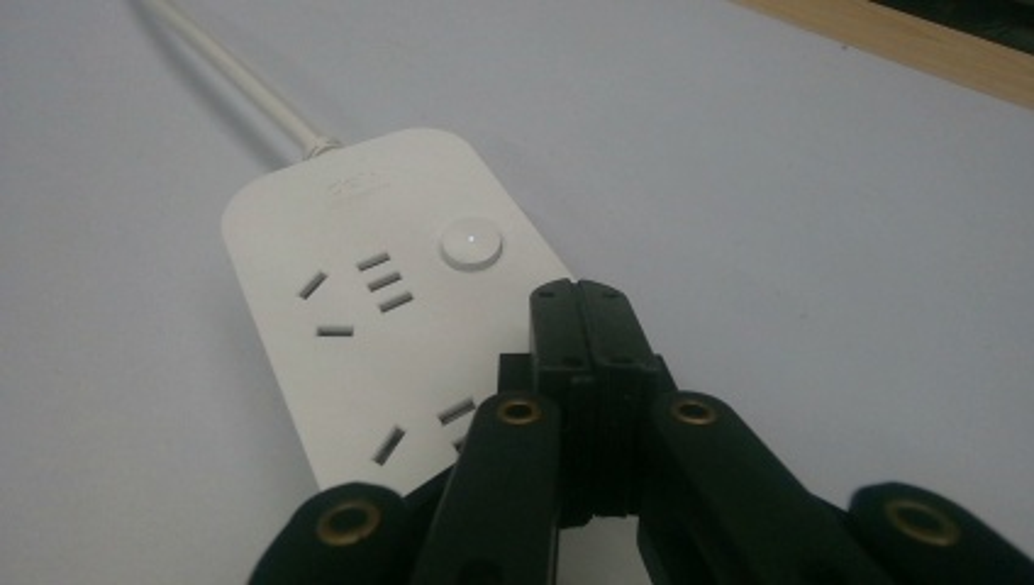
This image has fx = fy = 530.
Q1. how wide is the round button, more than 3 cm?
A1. no

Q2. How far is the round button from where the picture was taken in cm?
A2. 12.5

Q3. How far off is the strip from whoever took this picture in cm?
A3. 11.6

